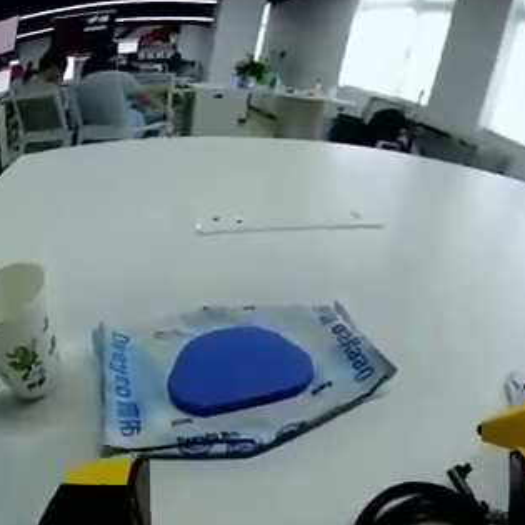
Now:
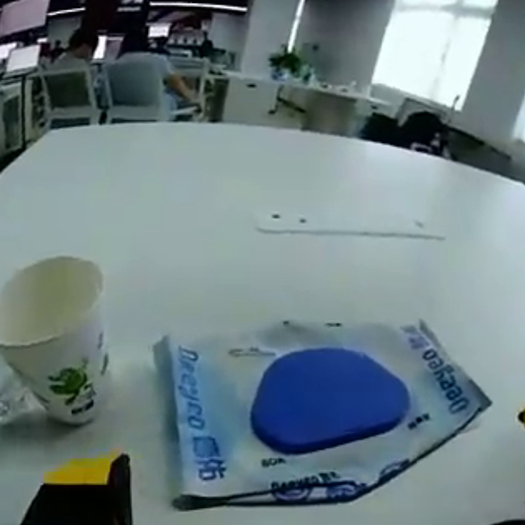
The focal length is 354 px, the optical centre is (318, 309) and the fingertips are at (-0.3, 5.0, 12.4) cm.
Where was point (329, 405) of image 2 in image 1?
[236, 375]
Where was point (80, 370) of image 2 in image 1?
[31, 349]
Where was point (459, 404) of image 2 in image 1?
[364, 372]
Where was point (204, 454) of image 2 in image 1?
[126, 415]
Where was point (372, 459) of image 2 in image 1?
[274, 421]
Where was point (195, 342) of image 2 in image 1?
[129, 328]
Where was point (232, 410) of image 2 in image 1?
[153, 381]
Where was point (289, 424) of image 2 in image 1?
[199, 391]
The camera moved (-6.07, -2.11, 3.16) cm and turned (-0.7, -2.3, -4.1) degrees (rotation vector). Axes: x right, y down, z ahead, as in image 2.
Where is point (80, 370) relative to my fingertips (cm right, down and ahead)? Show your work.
In image 1: (31, 349)
Lens distortion: too large to triangulate
Estimated depth ~ 15.0 cm
Right of the camera ~ -12.2 cm
Down from the camera ~ 3.2 cm
Offset = (right, down, depth) - fingertips = (-12.2, 3.2, 15.0) - (-0.3, 5.0, 12.4) = (-11.9, -1.8, 2.6) cm
If I closed now, would that point be between the fingertips? no
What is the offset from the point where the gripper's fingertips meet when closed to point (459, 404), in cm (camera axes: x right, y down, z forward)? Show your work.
In image 1: (364, 372)
Lens distortion: too large to triangulate
Estimated depth ~ 24.4 cm
Right of the camera ~ 10.6 cm
Down from the camera ~ 7.1 cm
Offset = (right, down, depth) - fingertips = (10.6, 7.1, 24.4) - (-0.3, 5.0, 12.4) = (10.9, 2.1, 12.0) cm
If I closed now, would that point be between the fingertips? no
